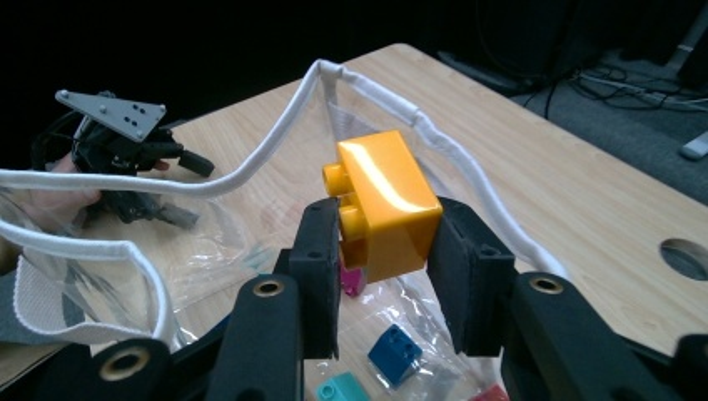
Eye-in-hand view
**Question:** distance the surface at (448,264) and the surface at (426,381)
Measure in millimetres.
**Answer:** 248

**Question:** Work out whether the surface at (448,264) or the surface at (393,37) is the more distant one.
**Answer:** surface at (393,37)

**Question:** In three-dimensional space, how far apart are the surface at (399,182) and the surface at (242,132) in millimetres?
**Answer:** 472

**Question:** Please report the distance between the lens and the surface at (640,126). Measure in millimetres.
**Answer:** 1487

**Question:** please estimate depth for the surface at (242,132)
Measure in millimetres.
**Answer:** 525

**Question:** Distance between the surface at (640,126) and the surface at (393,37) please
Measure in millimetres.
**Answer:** 1091

